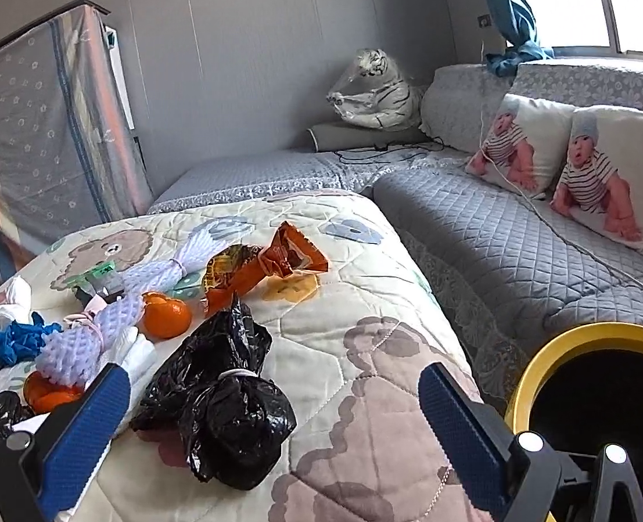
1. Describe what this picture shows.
Two gripper fingers with blue pads reach toward a cloth-covered surface scattered with wrappers, bags and orange fruit, with a grey quilted sofa and printed cushions behind.
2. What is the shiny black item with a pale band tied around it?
A tied black plastic bag
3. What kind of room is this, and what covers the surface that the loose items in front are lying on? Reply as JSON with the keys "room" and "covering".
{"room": "living room", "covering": "quilted cloth with cartoon animal prints"}
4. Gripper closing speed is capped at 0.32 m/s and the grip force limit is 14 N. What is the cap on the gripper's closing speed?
The closing speed is capped at 0.32 m/s.
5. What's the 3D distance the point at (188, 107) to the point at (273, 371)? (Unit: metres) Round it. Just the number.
2.22
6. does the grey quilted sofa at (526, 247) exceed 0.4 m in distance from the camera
yes
